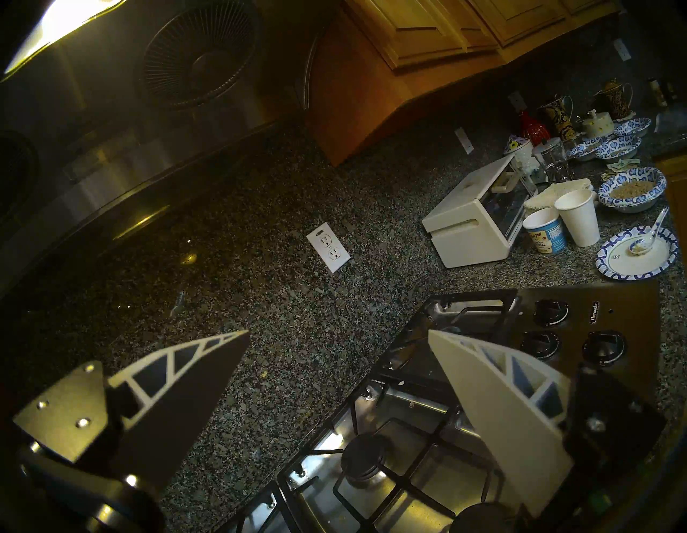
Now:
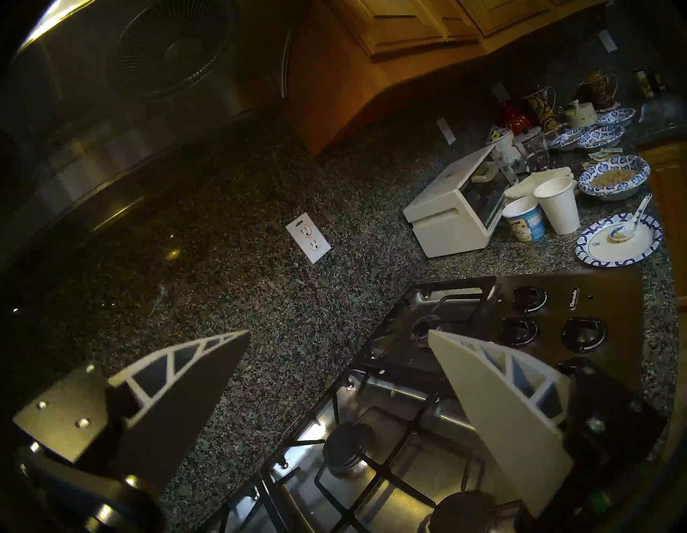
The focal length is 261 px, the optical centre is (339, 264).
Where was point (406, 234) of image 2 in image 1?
[424, 244]
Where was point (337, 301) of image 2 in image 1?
[356, 310]
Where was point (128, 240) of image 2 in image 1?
[153, 247]
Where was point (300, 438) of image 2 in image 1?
[317, 447]
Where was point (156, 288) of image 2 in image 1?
[179, 295]
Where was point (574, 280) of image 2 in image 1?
[594, 294]
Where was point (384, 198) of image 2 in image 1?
[403, 208]
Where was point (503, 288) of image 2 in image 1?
[524, 300]
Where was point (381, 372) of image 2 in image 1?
[401, 383]
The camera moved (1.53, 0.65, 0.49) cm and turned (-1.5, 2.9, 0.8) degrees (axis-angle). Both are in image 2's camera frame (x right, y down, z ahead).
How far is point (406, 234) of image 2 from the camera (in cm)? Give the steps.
Match in image 1: (424, 244)
Lens distortion: small
With the camera's turn undone = (424, 244) rotated by (1.5, -2.9, -0.8) degrees = (409, 236)
Parallax in x = 409 − 406 = 3 px, too small to triangulate
Estimated depth ≈ 82.1 cm
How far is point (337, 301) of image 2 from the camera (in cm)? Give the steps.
Match in image 1: (356, 310)
Lens distortion: small
With the camera's turn undone = (356, 310) rotated by (1.5, -2.9, -0.8) degrees = (343, 303)
Parallax in x = 343 − 337 = 6 px, too small to triangulate
Estimated depth ≈ 66.3 cm
